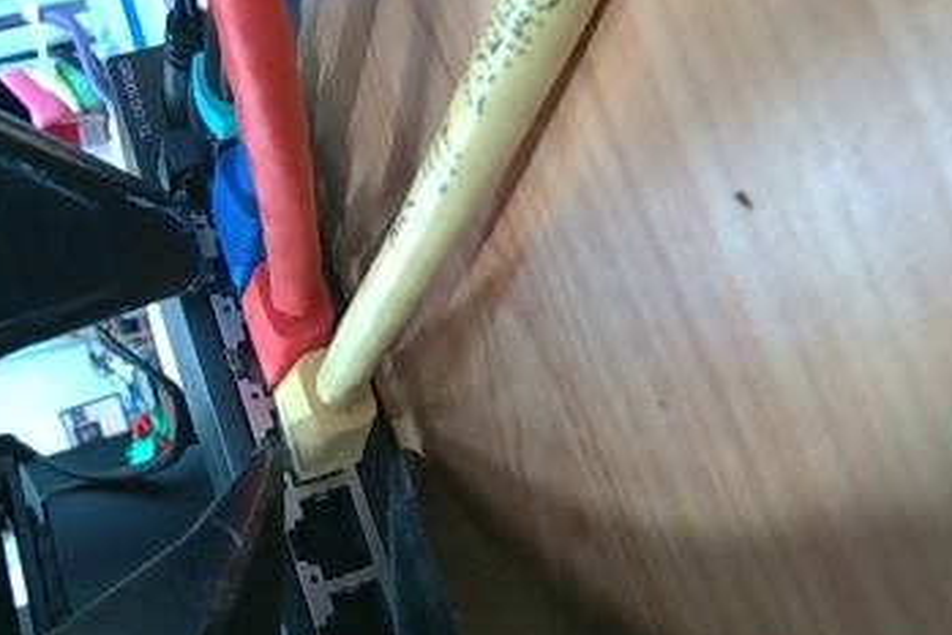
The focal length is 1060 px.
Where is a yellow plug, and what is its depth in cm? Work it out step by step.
Pixel: (325, 434)
Edges: (282, 424), (371, 397)
Size in pixels = sqrt((371 - 282)^2 + (424 - 397)^2) = 93 px
Real size: about 1.2 cm
Depth = focal length * real size / size in pixels = 1060 * 1.2 / 93 = 13.7 cm
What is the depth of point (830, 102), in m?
0.045
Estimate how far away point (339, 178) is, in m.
0.138
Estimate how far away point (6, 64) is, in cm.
58.6
